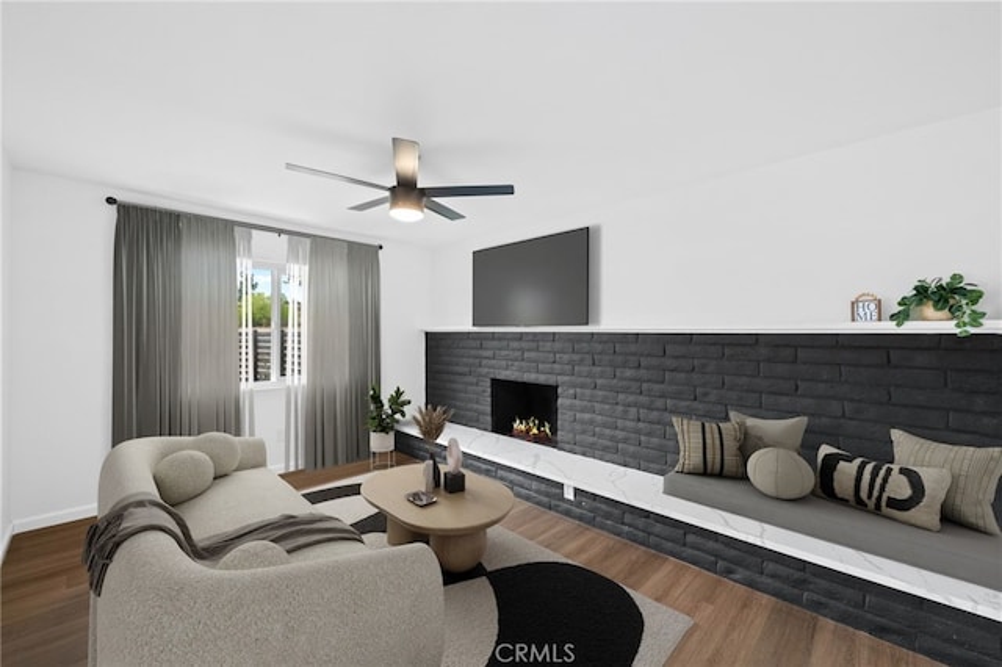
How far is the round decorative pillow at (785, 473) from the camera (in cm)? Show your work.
Endpoints: (746, 473), (814, 473)
True size: about 37.0 cm
Size in the image = 814 - 746 = 68 px
Focal length: about 420 px
Distance from the camera = focal length * true size / size in the image = 420 * 37.0 / 68 = 228.5 cm
